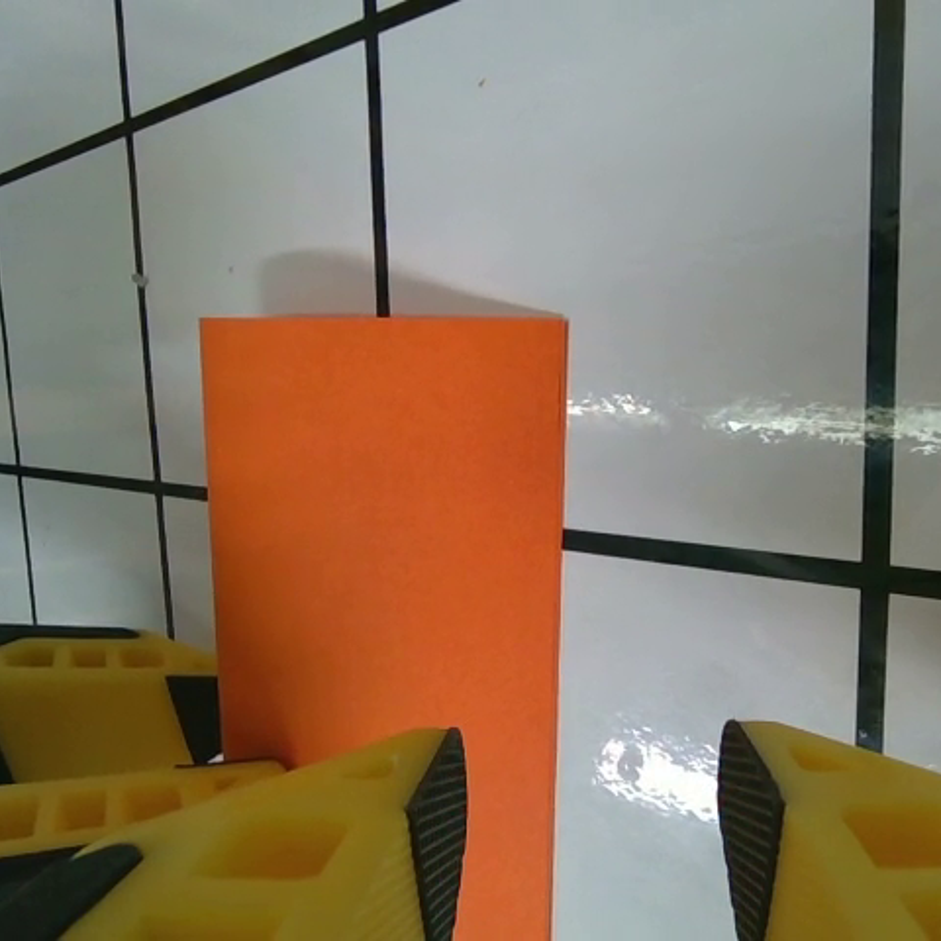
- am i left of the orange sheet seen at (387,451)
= nope
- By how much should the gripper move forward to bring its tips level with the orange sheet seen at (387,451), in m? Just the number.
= 0.071
